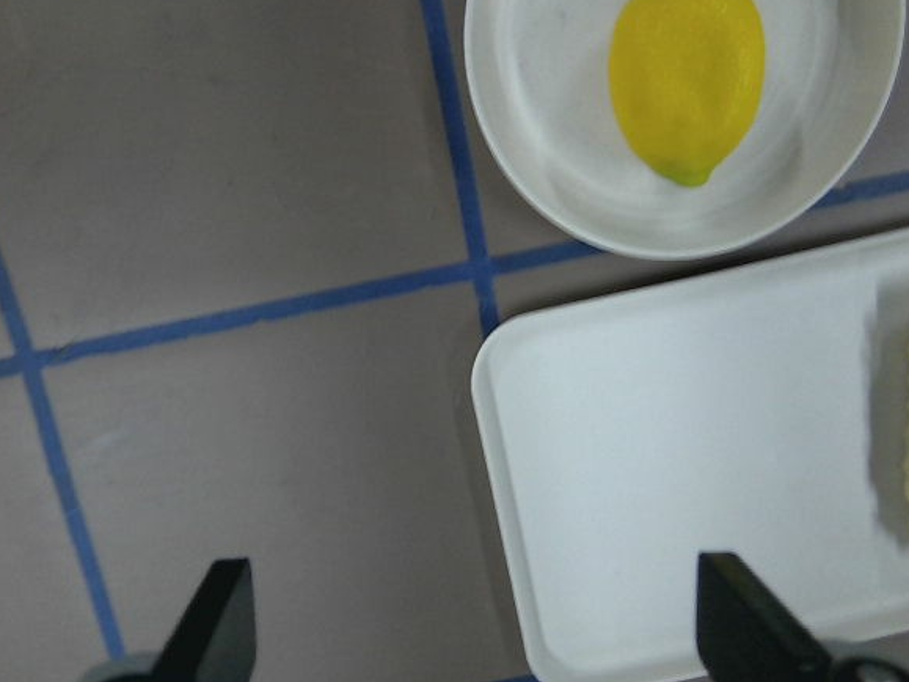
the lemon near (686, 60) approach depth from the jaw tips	15.3 cm
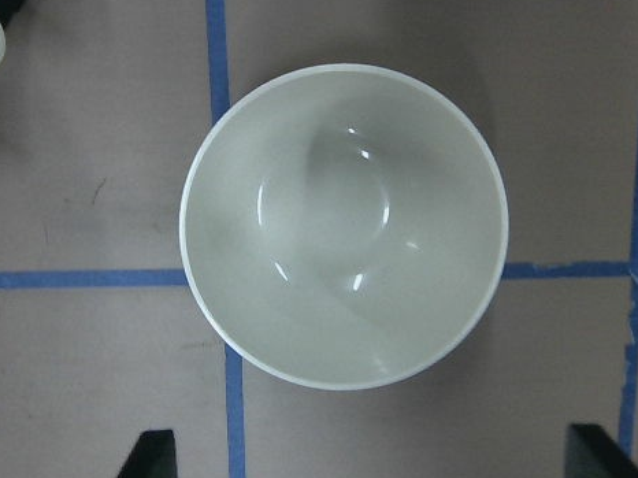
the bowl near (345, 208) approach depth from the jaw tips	20.7 cm
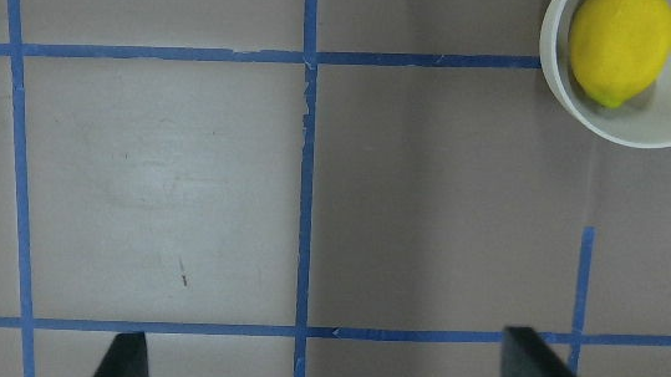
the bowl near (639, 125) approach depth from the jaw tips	28.2 cm
